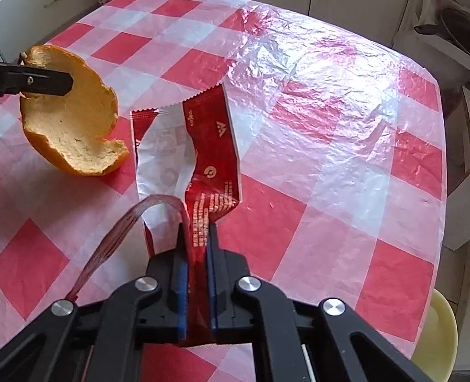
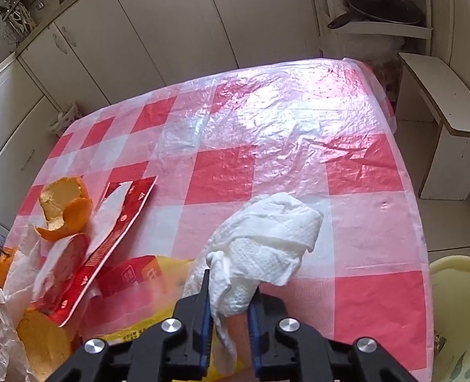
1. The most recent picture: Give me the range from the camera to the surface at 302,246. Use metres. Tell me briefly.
Approximately 0.100 metres.
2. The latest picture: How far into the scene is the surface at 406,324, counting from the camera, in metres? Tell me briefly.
The surface at 406,324 sits about 0.096 metres away.
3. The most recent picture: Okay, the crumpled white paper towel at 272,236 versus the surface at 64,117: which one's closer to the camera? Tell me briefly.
It's the crumpled white paper towel at 272,236.
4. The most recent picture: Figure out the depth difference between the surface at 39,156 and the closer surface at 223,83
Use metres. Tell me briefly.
0.798 metres.
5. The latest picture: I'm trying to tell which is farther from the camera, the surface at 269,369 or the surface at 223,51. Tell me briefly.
That's the surface at 223,51.
